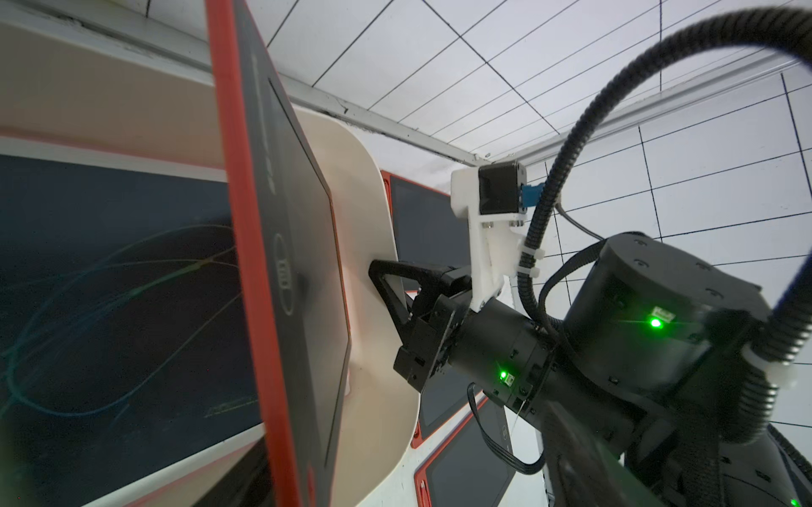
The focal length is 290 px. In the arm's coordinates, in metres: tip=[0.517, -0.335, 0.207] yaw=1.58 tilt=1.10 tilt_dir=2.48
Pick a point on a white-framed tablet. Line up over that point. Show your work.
White-framed tablet: at (111, 286)
Where the gripper would land: (235, 383)
Error right in the picture ≈ -0.071 m
Error up in the picture ≈ 0.052 m
Picture right, in the arm's axes = (cos(yaw), sin(yaw)) = (cos(1.58), sin(1.58)) = (-0.009, 1.000)
Picture up, in the arm's axes = (-sin(yaw), cos(yaw)) = (-1.000, -0.009)
Move = error right × picture right + error up × picture up = -0.071 × (-0.009, 1.000) + 0.052 × (-1.000, -0.009) = (-0.051, -0.071) m
Goal = tip + move = (0.517, -0.335) + (-0.051, -0.071) = (0.466, -0.406) m
Distance to move = √((-0.051)² + (-0.071)²) = 0.087 m
Lined up before moving (within 0.02 m)? 0.087 ≥ 0.02, so no
